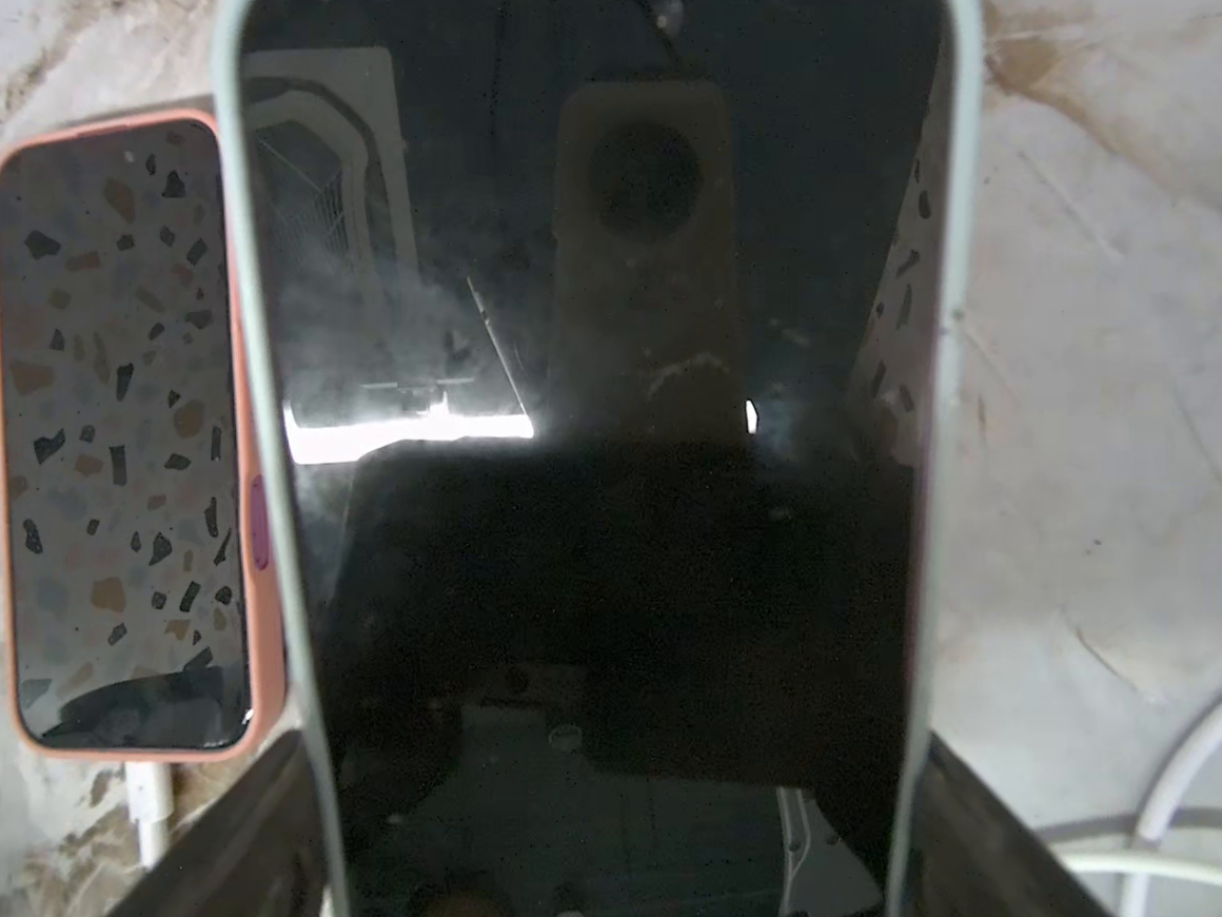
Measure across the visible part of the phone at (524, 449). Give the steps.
Physical size: about 7.3 cm
Edge pixels: (265, 451), (941, 447)
Size in the image = sqrt((941 - 265)^2 + (451 - 447)^2) = 676 px
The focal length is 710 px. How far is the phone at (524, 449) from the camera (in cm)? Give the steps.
Depth = focal length * physical size / size in the image = 710 * 7.3 / 676 = 7.7 cm
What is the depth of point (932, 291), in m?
0.072
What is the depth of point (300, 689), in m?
0.085
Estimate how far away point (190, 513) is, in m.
0.175
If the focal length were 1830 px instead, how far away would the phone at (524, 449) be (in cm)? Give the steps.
Depth = focal length * physical size / size in the image = 1830 * 7.3 / 676 = 19.8 cm
